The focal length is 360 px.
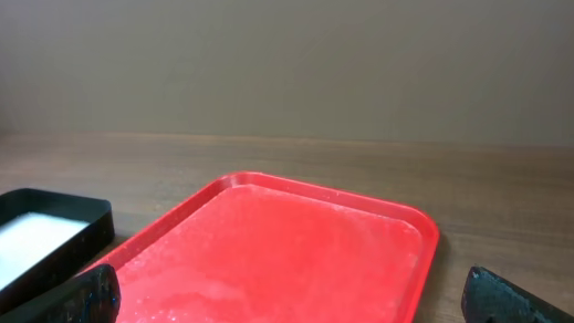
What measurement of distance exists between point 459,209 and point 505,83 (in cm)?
23.5

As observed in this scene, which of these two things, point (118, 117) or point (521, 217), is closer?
point (521, 217)

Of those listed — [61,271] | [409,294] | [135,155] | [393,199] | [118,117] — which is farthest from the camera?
[118,117]

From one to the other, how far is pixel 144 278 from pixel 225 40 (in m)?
0.415

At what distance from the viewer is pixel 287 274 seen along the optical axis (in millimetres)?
354

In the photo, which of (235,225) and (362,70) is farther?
(362,70)

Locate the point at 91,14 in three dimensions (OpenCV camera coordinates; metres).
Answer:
(-0.368, -0.276, 0.667)

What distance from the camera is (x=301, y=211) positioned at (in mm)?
446

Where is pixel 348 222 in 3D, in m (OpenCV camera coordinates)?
(0.072, 0.072, 0.421)

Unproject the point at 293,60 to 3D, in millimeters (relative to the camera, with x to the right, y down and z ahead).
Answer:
(11, -171, 601)

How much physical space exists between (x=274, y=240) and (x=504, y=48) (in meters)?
0.427

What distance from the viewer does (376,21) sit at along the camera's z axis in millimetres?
538

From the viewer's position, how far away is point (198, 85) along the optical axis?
672mm

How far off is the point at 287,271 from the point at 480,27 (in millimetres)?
435

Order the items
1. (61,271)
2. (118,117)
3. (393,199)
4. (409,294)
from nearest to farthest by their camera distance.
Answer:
(409,294) < (61,271) < (393,199) < (118,117)

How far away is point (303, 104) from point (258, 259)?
331mm

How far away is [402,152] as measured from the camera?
0.577m

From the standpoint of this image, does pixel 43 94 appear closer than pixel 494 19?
No

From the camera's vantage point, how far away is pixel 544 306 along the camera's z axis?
70mm

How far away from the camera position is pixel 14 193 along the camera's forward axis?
0.482 meters

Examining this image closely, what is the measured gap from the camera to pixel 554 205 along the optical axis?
41.8 cm

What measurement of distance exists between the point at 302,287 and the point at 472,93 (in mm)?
409

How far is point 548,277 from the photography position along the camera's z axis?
0.324m
